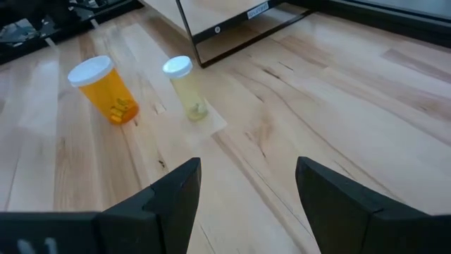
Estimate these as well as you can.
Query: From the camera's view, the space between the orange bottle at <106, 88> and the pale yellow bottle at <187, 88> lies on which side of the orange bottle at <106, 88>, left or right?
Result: right
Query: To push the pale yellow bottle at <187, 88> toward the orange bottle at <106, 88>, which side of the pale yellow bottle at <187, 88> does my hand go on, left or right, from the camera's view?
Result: right
